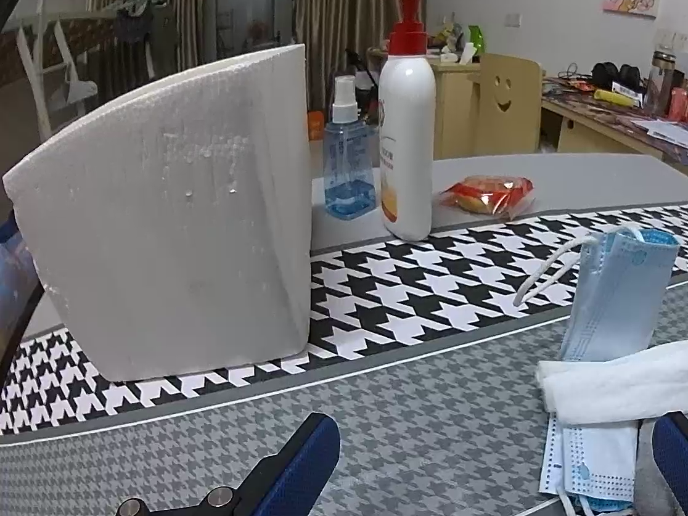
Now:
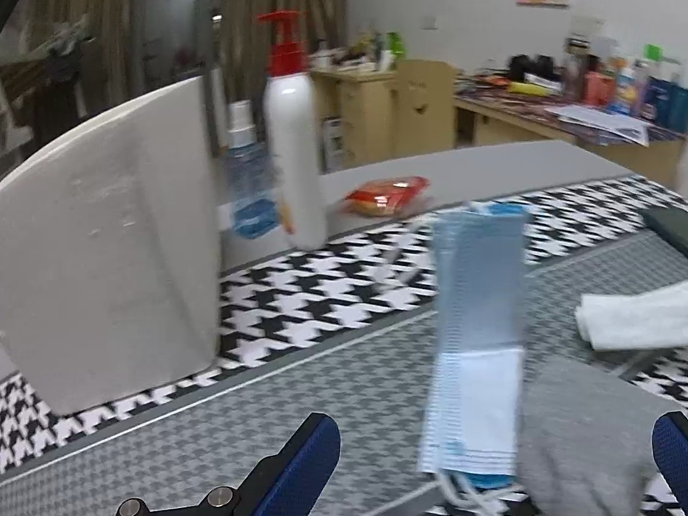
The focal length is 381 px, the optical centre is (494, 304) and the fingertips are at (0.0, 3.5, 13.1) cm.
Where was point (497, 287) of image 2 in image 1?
[637, 315]
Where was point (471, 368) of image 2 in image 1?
[597, 391]
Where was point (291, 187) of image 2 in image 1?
[400, 172]
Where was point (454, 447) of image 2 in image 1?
[579, 470]
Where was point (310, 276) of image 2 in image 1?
[412, 268]
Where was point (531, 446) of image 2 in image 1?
[645, 473]
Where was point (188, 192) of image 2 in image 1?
[291, 162]
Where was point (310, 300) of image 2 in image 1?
[413, 294]
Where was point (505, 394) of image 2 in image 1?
[627, 420]
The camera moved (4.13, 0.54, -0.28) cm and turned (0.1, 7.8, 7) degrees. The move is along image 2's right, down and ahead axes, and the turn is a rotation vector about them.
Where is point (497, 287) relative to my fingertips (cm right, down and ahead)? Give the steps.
Match in image 1: (637, 315)
Lens distortion: too large to triangulate
Depth ≈ 18.4 cm
Right of the camera = (x - centre x) · depth / focal length = (497 - 494) · 18.4 / 381 = 0.1 cm
Down from the camera = (y - centre y) · depth / focal length = (287 - 304) · 18.4 / 381 = -0.8 cm
From the fingertips = (right, down, depth) - fingertips = (0.1, -0.8, 18.4) - (0.0, 3.5, 13.1) = (0.1, -4.3, 5.3) cm
If I closed now, would that point be between the fingertips? no
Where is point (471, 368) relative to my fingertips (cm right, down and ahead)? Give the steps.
Match in image 1: (597, 391)
Lens distortion: small
With the camera's turn undone = (597, 391) rotated by (-0.1, -7.8, -7) degrees = (553, 379)
Disparity in x = 553 - 471 = 82 px
Pixels from centre = 553 - 494 = 59 px
Depth = (focal length · move right - pixels from centre · move ahead) / disparity = (381 · 4.13 - 59 · (-0.28)) / 82 = (1573.53 - (-16.52)) / 82 = 1590.05 / 82 = 19.4 cm
Right of the camera = (x - centre x) · depth / focal length = (471 - 494) · 19.4 / 381 = -1.2 cm
Down from the camera = (y - centre y) · depth / focal length = (368 - 304) · 19.4 / 381 = 3.3 cm
From the fingertips = (right, down, depth) - fingertips = (-1.2, 3.3, 19.4) - (0.0, 3.5, 13.1) = (-1.2, -0.2, 6.3) cm
If I closed now, would that point be between the fingertips? no
